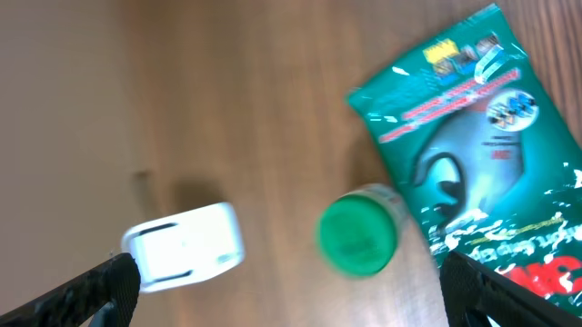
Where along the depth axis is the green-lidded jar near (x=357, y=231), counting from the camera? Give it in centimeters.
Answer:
23.0 cm
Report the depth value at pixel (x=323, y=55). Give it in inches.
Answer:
12.5 in
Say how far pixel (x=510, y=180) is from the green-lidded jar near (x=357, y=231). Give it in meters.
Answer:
0.130 m
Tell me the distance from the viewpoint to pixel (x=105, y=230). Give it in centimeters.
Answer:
43.2 cm
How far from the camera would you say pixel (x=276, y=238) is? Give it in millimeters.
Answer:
380 mm
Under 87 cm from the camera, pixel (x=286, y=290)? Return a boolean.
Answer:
True
